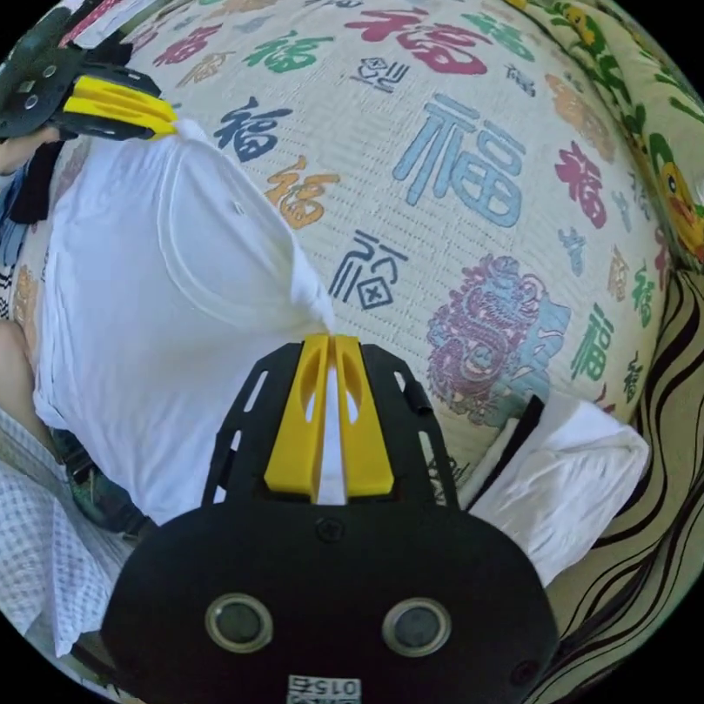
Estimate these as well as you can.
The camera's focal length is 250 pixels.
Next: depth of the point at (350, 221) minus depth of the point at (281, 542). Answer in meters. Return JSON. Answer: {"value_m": 0.148}
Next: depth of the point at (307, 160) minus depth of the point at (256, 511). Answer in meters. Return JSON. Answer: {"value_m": 0.129}
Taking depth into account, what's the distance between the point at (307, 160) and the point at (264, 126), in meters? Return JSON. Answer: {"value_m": 0.063}
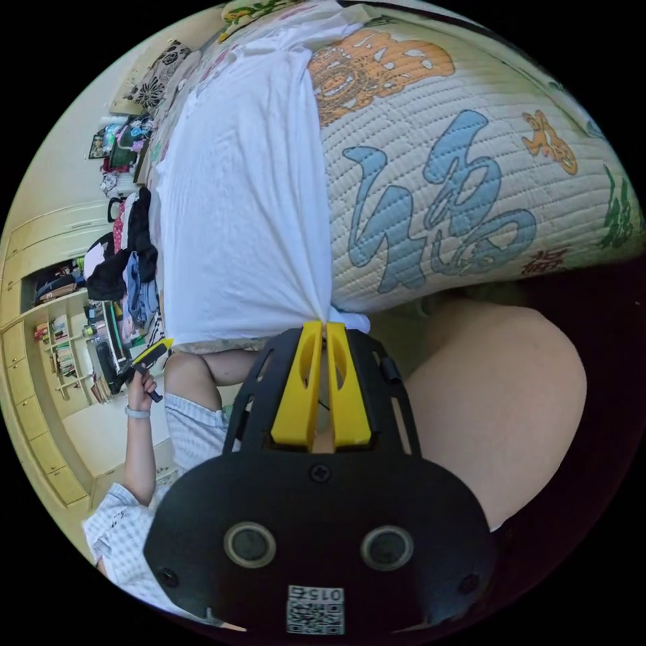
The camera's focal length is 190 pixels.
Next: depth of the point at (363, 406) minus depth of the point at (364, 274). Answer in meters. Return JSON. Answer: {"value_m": -0.097}
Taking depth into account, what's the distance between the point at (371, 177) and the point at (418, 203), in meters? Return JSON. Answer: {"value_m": 0.039}
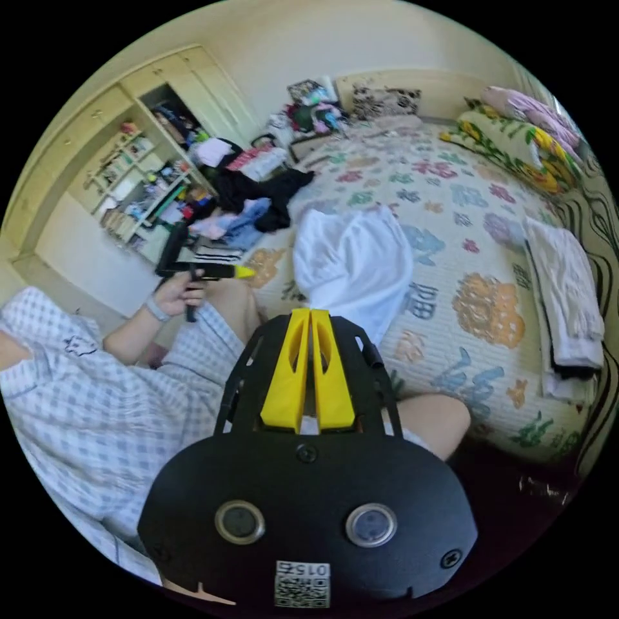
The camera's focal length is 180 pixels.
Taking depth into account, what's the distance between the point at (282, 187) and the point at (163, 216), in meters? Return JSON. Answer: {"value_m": 2.027}
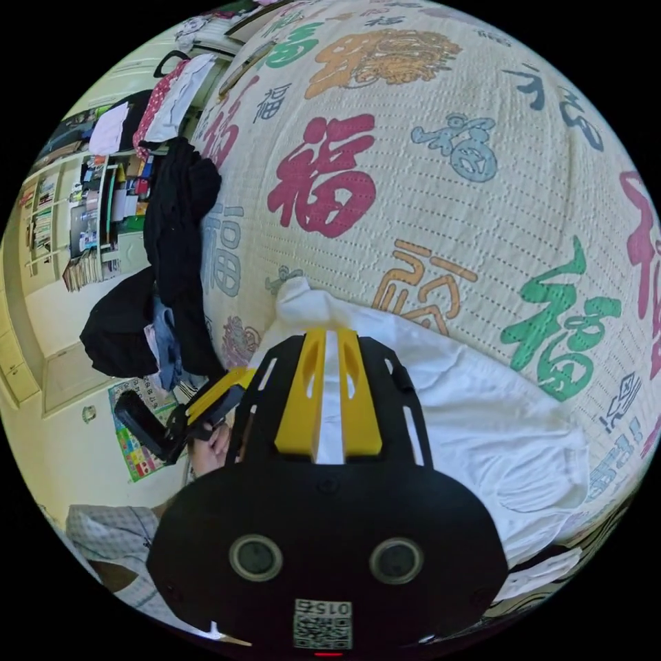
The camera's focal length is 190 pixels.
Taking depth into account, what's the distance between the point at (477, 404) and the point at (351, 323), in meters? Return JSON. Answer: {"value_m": 0.116}
